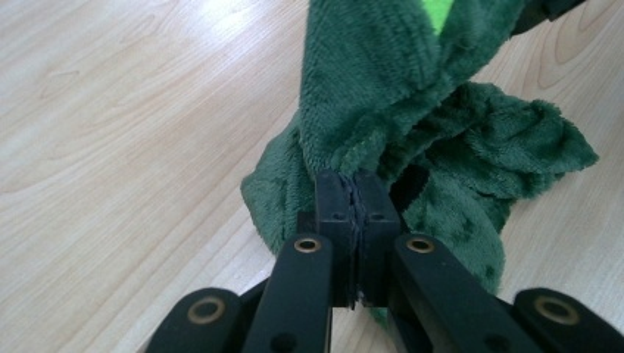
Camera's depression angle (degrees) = 66
